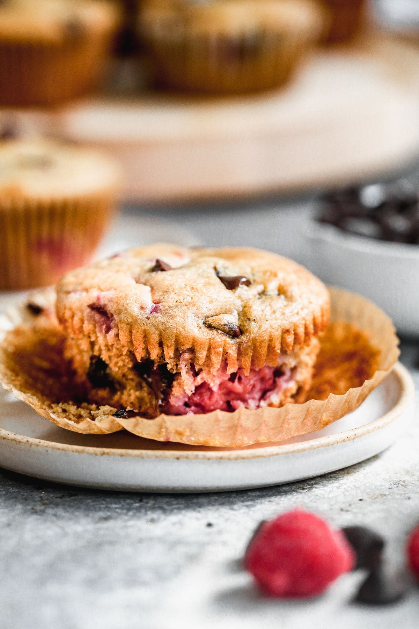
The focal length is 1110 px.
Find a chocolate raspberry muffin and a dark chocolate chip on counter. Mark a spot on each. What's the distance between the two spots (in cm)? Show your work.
Chocolate raspberry muffin: at (192, 330), depth ≈ 26.8 cm
Dark chocolate chip on counter: at (381, 589), depth ≈ 22.9 cm
Difference across the image ≈ 6.6 cm
Depth difference = 26.8 - 22.9 = 3.9 cm
Distance = √(difference across the image² + depth difference²) = √(6.6² + 3.9²) = 7.7 cm
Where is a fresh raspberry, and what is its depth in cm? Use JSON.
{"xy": [297, 555], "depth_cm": 22.4}
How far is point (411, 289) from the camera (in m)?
0.353
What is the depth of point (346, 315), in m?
0.325
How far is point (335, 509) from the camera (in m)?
0.256
